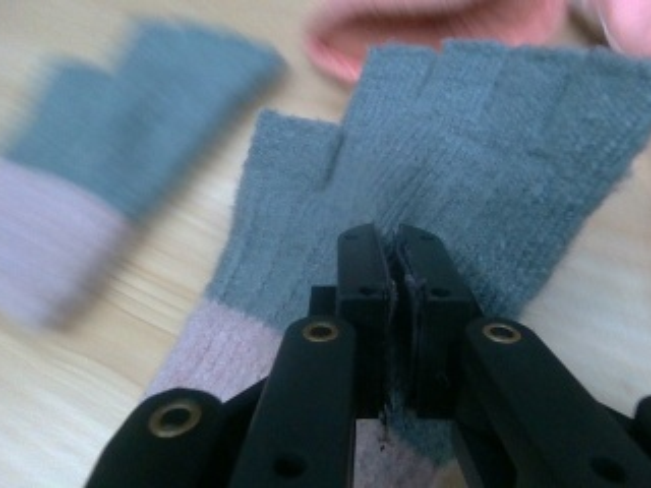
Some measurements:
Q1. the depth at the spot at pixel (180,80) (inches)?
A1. Looks like 8 in.

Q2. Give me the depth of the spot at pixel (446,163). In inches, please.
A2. It's roughly 4 in from the lens.

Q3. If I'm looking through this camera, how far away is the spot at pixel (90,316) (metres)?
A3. About 0.17 m from the camera.

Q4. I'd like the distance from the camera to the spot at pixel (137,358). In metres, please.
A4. Depth: 0.16 m.

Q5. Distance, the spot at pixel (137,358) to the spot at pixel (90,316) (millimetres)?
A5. It's about 28 mm.

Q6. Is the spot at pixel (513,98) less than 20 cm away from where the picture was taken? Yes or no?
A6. Yes

